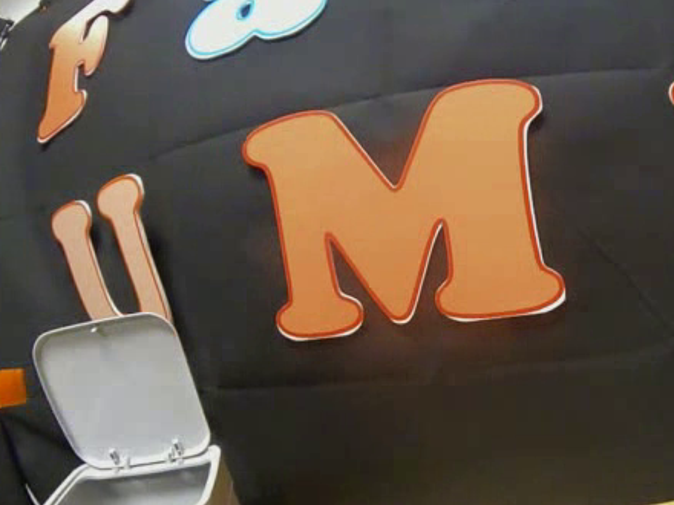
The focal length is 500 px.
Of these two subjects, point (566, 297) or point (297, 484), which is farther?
point (297, 484)

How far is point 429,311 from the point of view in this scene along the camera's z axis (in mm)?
560

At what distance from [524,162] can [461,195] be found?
0.08m

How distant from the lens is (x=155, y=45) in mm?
680

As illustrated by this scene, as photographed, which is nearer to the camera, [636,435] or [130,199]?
[636,435]

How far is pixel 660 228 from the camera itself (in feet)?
1.56

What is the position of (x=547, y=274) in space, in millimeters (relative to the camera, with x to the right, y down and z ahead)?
(236, 26, 517)

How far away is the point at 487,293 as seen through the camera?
0.54 metres

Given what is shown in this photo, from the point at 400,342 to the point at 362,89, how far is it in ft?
1.15

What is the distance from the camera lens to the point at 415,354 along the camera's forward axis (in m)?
0.57

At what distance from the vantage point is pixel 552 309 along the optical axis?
0.52 meters

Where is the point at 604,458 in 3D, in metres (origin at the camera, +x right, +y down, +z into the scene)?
(0.330, 0.300, 0.507)

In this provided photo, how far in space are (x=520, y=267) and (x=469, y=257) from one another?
0.194 feet

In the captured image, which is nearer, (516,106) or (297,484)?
(516,106)

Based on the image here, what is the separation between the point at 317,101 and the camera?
0.59 metres

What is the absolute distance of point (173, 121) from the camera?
65.7 centimetres

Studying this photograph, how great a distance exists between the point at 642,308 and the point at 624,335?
0.04 m

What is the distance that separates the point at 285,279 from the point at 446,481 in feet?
1.20

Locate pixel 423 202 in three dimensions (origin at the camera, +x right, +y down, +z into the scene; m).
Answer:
(0.096, -0.065, 0.552)

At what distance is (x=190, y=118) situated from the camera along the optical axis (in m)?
0.65

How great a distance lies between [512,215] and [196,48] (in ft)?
1.74
